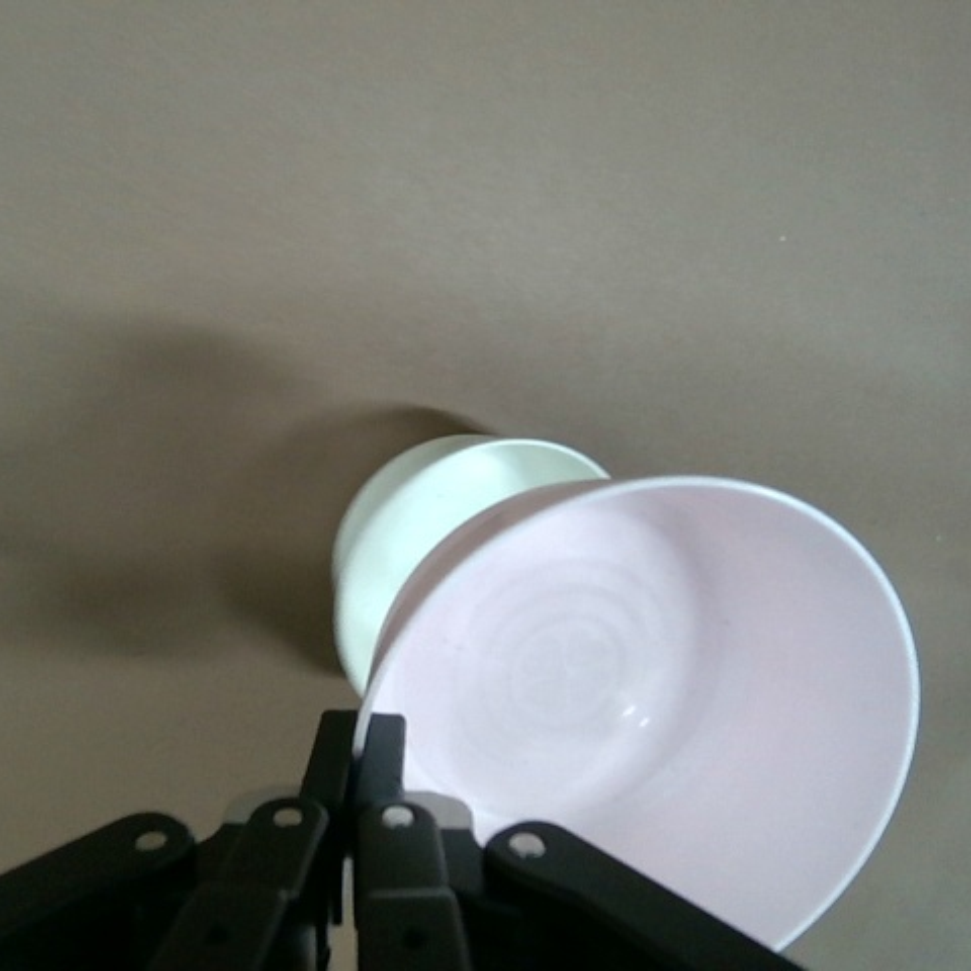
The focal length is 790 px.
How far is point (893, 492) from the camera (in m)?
0.388
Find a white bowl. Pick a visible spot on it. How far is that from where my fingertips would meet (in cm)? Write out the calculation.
Where the fingertips would meet: pixel (361, 790), depth ≈ 16.4 cm
White bowl: pixel (433, 486), depth ≈ 26.4 cm
Ahead = object depth - fingertip depth = 26.4 - 16.4 = 10.0 cm
Right of the fingertips ≈ 1.8 cm
Down from the fingertips ≈ -6.5 cm
Total distance = sqrt(ahead^2 + right^2 + down^2) = sqrt(10.0^2 + 1.8^2 + (-6.5)^2) = 12.1 cm
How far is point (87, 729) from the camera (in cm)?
28.5
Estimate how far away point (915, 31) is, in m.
0.308
